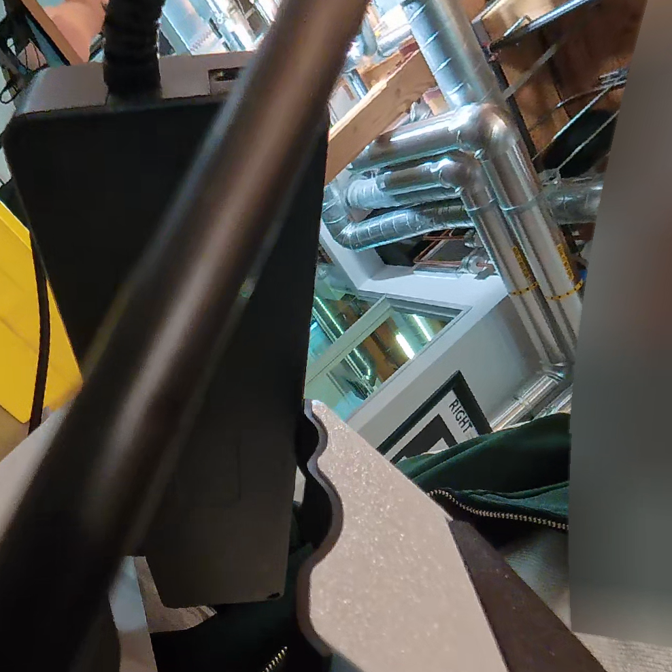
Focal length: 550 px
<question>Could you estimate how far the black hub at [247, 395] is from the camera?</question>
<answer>Its depth is about 11.8cm.</answer>
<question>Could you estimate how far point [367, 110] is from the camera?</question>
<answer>Its depth is about 331.5cm.</answer>
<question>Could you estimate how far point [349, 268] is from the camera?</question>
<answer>Its depth is about 504.0cm.</answer>
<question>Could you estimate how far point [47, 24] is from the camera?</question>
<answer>Its depth is about 152.8cm.</answer>
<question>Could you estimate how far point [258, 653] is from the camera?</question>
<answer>Its depth is about 29.0cm.</answer>
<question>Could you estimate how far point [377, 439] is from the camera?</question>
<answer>Its depth is about 333.4cm.</answer>
